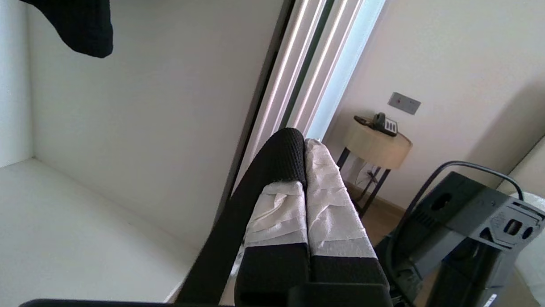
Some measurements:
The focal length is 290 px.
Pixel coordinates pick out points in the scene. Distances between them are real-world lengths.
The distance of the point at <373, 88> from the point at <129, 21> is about 1.86 metres.
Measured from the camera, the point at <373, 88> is 2.05 metres away.
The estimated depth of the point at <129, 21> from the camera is 0.47 metres.
